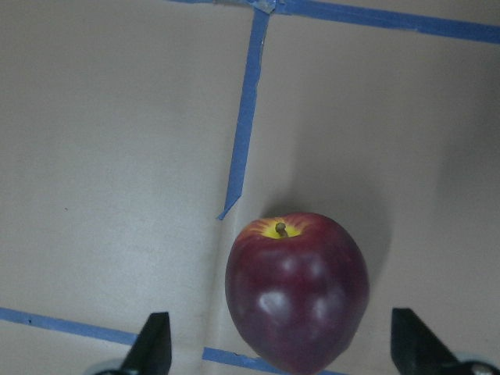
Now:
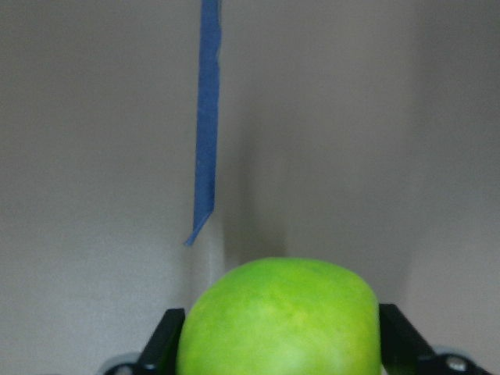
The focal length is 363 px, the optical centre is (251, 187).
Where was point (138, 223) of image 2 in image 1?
[185, 200]
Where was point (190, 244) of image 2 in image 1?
[220, 219]
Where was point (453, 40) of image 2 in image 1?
[433, 90]
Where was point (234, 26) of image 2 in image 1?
[271, 64]
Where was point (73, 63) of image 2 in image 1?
[152, 79]
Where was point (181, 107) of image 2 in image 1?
[226, 119]
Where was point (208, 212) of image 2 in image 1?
[236, 197]
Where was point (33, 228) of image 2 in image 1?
[109, 194]
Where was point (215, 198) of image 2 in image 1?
[242, 187]
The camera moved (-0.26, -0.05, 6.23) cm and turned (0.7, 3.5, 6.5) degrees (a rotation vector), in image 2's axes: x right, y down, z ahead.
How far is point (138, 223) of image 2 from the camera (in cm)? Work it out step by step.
Same point in image 1: (185, 200)
Lens distortion: small
With the camera's turn undone = (185, 200) rotated by (-0.7, -3.5, -6.5) degrees = (164, 213)
Parallax in x = 164 - 138 = 26 px
Pixels from centre = 164 - 251 = -87 px
Depth = (focal length * move right - pixels from centre * move ahead) / parallax = (363 * (-0.26) - (-87) * 6.23) / 26 = (-94.38 - (-542.01)) / 26 = 447.63 / 26 = 17.2 cm
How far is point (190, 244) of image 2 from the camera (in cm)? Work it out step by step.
Same point in image 1: (220, 219)
Lens distortion: small
With the camera's turn undone = (220, 219) rotated by (-0.7, -3.5, -6.5) degrees = (202, 228)
Parallax in y = 228 - 244 = -16 px
Pixels from centre = 228 - 187 = 41 px
Depth = (focal length * move down - pixels from centre * move ahead) / parallax = (363 * (-0.05) - 41 * 6.23) / (-16) = (-18.15 - 255.43) / (-16) = -273.58 / (-16) = 17.1 cm
